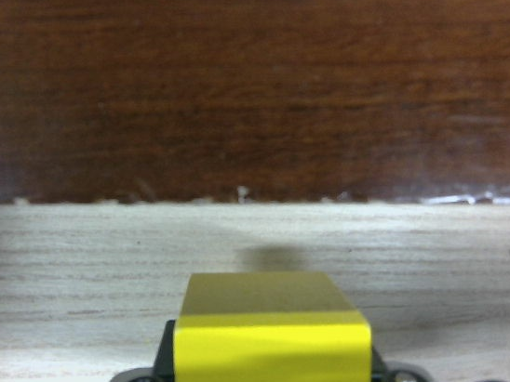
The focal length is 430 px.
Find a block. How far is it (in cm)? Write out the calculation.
Position in the image: (272, 338)
Opposite edges: (174, 340), (370, 340)
Size in the image = 370 - 174 = 196 px
Physical size ~ 4.9 cm
Distance = focal length * physical size / size in the image = 430 * 4.9 / 196 = 10.8 cm
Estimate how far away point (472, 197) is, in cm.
9.4
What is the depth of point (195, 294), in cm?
13.0
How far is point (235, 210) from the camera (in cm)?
17.9
